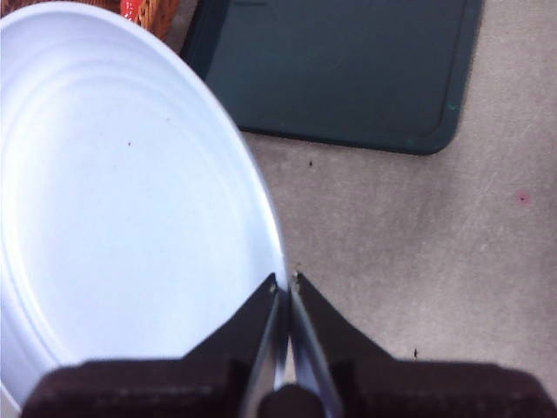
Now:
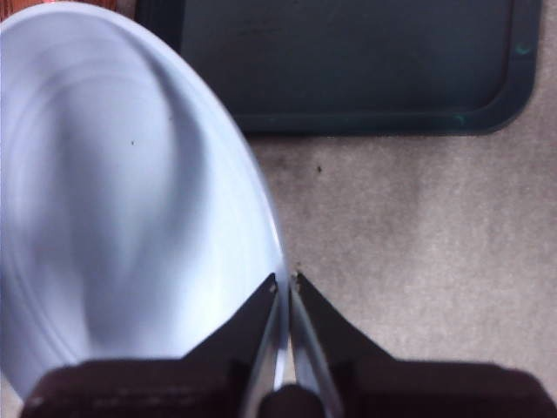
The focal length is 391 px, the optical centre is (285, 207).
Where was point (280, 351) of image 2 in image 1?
moved
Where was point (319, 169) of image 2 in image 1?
[311, 163]
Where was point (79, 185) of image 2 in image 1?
hidden
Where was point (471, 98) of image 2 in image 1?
[418, 131]
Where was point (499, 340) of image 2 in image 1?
[418, 289]
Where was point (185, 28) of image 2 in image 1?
[225, 52]
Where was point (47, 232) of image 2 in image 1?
hidden
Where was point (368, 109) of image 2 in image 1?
[351, 128]
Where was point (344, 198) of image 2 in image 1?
[325, 186]
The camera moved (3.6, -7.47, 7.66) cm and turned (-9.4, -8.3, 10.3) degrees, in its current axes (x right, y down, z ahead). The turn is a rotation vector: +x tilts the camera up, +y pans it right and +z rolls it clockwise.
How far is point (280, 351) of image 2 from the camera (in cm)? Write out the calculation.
Match in image 1: it moved, so can't triangulate
Depth by eye ≈ 11.8 cm
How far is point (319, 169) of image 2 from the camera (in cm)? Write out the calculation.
Match in image 1: (311, 163)
Lens distortion: small
Without the rotation = (311, 163) rotated by (9.4, 8.3, -10.3) degrees = (356, 85)
Disparity in y = 85 - 169 = -84 px
Pixels from centre = 85 - 207 = -122 px
Depth = (focal length × move down - pixels from centre × move ahead) / disparity = (391 × (-7.47) - (-122) × 7.66) / (-84) = (-2920.77 - (-934.52)) / (-84) = -1986.25 / (-84) = 23.6 cm
